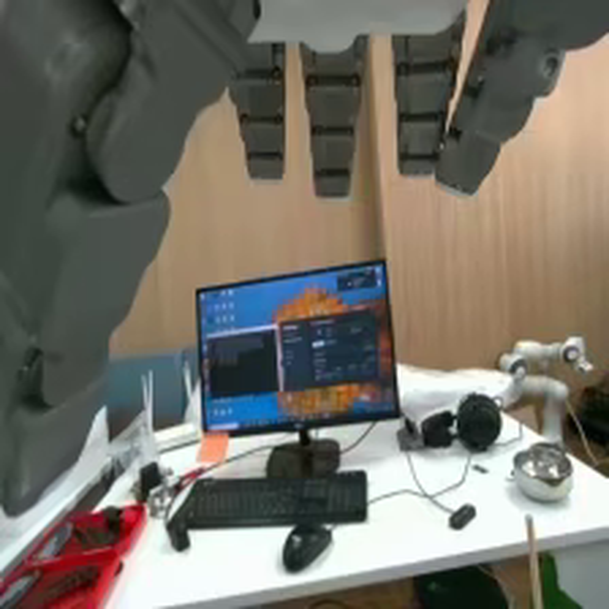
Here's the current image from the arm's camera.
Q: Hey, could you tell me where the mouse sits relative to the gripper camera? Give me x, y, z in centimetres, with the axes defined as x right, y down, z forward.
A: (-0.5, 33.5, 68.1)
